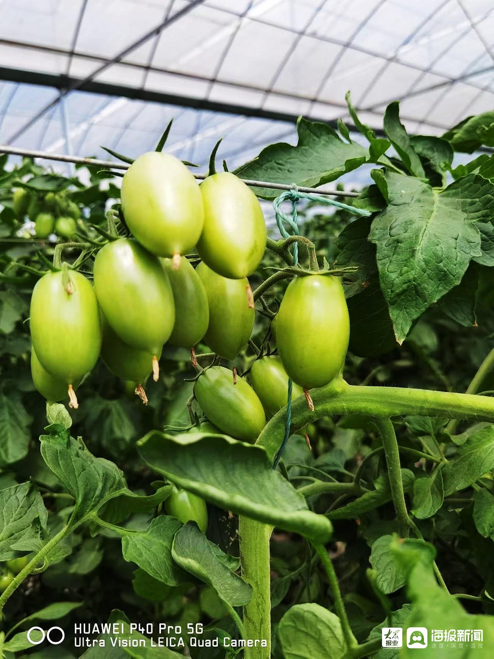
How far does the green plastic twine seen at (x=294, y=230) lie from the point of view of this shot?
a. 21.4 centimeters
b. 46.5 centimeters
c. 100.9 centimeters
b. 46.5 centimeters
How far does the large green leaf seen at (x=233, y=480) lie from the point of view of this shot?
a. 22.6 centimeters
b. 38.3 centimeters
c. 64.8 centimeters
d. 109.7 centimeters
b. 38.3 centimeters
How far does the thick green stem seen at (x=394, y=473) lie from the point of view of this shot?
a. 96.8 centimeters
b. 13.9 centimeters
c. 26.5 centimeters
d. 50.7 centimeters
d. 50.7 centimeters
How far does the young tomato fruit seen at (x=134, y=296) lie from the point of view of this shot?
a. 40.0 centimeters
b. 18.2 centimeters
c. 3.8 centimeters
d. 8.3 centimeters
a. 40.0 centimeters
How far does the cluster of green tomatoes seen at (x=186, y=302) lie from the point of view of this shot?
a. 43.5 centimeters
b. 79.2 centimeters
a. 43.5 centimeters
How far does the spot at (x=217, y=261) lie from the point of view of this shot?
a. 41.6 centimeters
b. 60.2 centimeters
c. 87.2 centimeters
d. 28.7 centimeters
a. 41.6 centimeters
